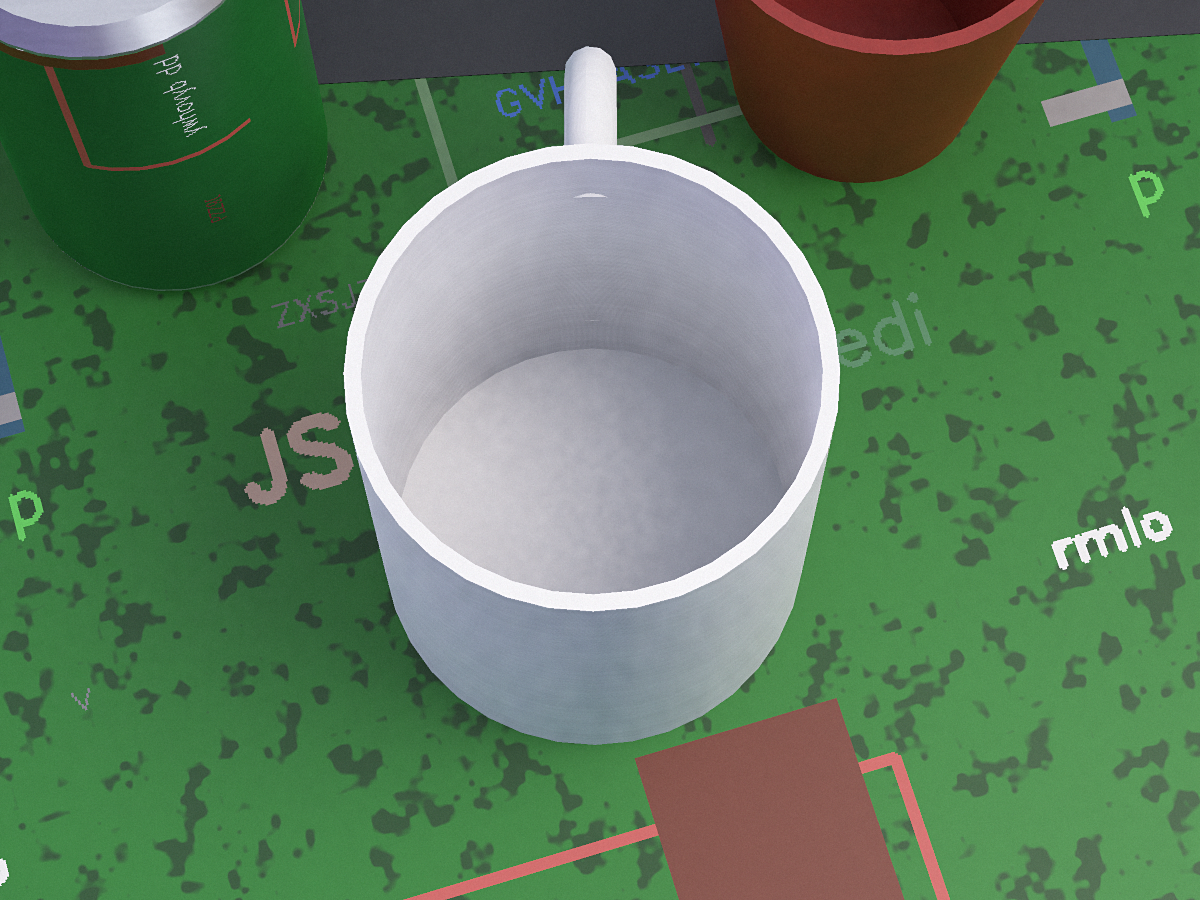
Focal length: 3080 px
Question: camera to point 1146,706 distance pls
Measure in cm. Number only.
Answer: 62.7

Question: Estimate the distance that separates point 601,139 and the mug @ 592,429. Measure in cm. Number only.
Answer: 9.0

Question: How far off is the mug @ 592,429 from whoever took this picture (cm)? Number only.
Answer: 64.1

Question: Give the depth of point 637,695 relative to the camera. Measure in cm. Number only.
Answer: 58.8

Question: the depth at point 627,346 (cm)? Number only.
Answer: 64.4

Question: Kindly provide the distance between point 637,695 and point 315,25. Measure in cm. Number only.
Answer: 17.9

